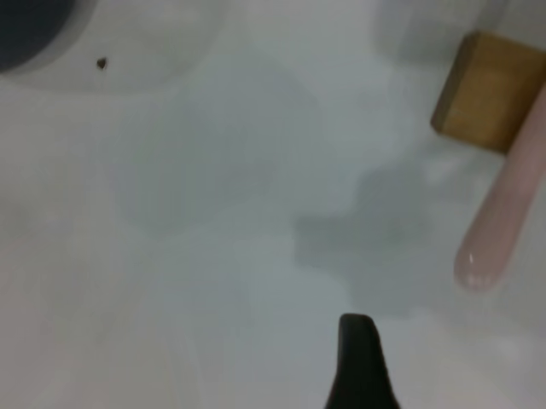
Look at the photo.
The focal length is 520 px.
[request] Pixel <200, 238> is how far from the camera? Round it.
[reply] From the viewpoint of this photo, pixel <200, 238> is 22 centimeters away.
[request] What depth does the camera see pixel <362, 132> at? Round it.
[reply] From where the picture was taken, pixel <362, 132> is about 20 centimeters away.
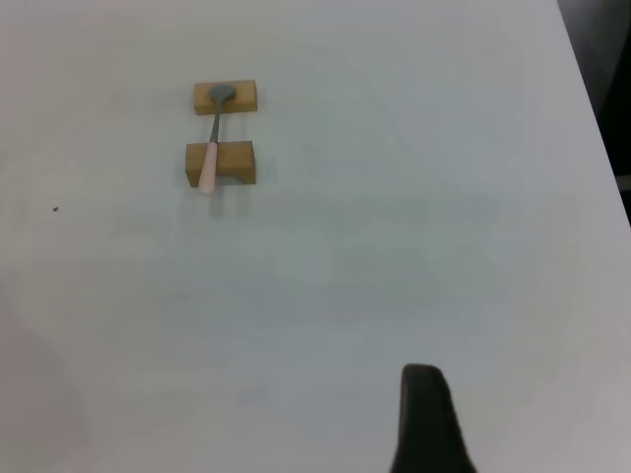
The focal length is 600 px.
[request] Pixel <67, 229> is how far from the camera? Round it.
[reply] From the viewpoint of this photo, pixel <67, 229> is 54 centimeters away.
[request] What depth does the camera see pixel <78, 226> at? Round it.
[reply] From where the picture was taken, pixel <78, 226> is about 54 centimeters away.
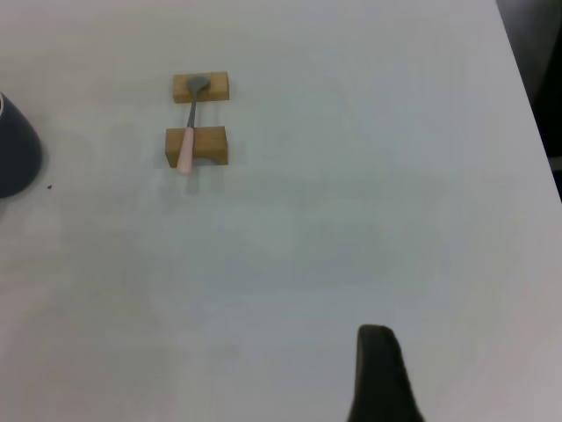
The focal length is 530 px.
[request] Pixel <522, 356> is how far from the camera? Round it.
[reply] From the viewpoint of this photo, pixel <522, 356> is 46 centimeters away.
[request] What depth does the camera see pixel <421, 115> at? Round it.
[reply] From where the picture was taken, pixel <421, 115> is about 59 centimeters away.
